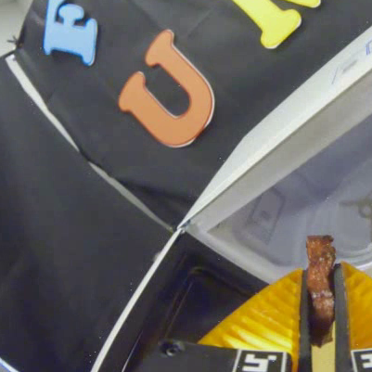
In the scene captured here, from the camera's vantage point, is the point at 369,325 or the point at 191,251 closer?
the point at 369,325

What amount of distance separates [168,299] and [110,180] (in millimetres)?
853

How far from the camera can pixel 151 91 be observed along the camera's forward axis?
2.901 feet

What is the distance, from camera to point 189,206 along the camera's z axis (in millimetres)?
1100

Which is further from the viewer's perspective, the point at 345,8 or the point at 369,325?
the point at 345,8

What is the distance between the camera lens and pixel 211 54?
714mm

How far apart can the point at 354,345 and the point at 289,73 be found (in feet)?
2.299

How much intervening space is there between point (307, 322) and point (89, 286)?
918mm

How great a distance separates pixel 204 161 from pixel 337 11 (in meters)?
0.625

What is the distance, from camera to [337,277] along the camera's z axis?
0.117 meters

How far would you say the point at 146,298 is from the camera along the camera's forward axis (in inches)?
12.23

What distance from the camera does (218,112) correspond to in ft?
2.654

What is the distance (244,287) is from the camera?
37.7 centimetres

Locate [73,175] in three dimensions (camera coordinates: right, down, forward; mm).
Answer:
(-401, -25, 980)

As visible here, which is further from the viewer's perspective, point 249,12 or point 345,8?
point 249,12

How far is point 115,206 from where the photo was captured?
100.3cm

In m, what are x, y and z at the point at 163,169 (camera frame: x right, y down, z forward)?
(-0.083, -0.063, 1.047)

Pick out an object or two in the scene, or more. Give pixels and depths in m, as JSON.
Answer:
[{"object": "food", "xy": [320, 283], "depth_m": 0.117}]
